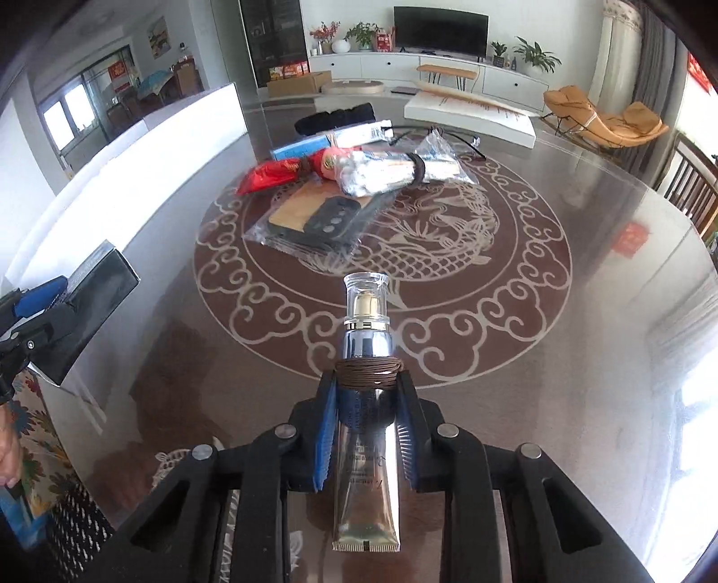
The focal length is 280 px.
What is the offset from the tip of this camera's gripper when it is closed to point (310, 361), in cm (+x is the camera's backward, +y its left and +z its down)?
(-3.0, 3.2, -0.4)

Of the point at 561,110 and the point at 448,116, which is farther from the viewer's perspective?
the point at 561,110

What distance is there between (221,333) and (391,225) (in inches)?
6.05

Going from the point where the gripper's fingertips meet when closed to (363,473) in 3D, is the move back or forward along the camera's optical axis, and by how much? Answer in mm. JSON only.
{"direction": "back", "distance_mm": 29}

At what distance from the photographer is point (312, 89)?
2061 millimetres

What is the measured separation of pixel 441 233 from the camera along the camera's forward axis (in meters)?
0.210

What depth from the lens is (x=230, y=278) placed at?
199 mm

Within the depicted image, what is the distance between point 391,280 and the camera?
7.38 inches

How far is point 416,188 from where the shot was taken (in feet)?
0.801

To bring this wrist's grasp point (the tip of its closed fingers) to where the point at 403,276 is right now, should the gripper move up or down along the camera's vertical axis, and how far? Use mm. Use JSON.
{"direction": "up", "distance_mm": 57}

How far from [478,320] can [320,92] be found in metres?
2.917

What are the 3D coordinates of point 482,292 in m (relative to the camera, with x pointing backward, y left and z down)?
(-0.178, -0.082, -0.010)

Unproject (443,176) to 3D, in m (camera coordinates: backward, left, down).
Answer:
(-0.232, -0.075, -0.123)

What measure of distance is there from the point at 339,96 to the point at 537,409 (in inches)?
24.11

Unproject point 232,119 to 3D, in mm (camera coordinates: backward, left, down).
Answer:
(-332, 209, -302)

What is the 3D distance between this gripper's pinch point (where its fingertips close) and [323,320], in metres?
0.059

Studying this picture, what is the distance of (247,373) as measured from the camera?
0.515 feet

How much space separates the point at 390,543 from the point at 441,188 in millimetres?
275

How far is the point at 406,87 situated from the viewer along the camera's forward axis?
2004 millimetres

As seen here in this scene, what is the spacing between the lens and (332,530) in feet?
0.352

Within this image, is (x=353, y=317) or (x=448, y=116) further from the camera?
(x=448, y=116)

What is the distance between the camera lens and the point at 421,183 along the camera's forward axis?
0.249 m

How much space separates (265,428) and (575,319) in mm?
222

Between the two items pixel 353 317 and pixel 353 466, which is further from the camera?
pixel 353 317

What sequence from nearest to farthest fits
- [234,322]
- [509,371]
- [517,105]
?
1. [509,371]
2. [234,322]
3. [517,105]

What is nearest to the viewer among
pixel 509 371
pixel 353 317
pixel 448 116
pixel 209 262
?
pixel 353 317

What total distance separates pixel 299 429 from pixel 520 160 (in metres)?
0.383
